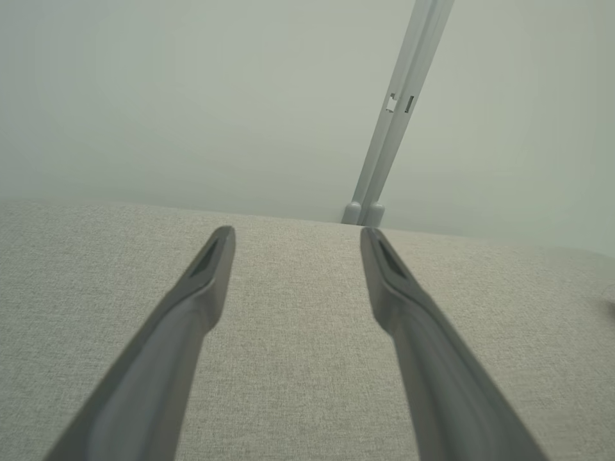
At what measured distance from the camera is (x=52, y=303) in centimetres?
24.0

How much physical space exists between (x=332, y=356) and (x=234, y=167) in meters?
0.500

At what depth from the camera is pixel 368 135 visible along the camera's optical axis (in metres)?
0.671

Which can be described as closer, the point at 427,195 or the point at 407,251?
the point at 407,251

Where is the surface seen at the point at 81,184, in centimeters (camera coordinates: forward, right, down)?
(61.5, -47.2, -9.5)

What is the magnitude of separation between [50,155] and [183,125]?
10.61 inches

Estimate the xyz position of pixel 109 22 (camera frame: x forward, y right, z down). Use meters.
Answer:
(0.459, -0.315, -0.334)

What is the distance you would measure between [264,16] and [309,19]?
0.077 m

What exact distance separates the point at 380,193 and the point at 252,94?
366 millimetres

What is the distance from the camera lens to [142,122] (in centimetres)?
57.1

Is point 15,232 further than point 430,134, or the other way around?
point 430,134

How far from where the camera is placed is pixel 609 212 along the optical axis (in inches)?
34.92

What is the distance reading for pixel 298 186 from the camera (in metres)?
0.717

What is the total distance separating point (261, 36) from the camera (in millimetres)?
523

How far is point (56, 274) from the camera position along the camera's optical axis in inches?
10.33

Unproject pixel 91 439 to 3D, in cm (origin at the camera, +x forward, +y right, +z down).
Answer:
(5.0, -3.7, 3.6)

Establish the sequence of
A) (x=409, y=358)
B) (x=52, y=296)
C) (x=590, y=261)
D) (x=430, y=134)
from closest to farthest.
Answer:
(x=409, y=358)
(x=52, y=296)
(x=590, y=261)
(x=430, y=134)

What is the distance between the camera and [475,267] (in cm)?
41.8

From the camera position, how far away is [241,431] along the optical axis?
0.200 metres

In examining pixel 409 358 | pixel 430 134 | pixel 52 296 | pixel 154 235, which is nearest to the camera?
pixel 409 358

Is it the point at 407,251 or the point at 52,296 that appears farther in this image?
the point at 407,251

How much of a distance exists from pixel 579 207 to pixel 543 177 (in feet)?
0.611

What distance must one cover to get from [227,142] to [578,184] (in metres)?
0.879
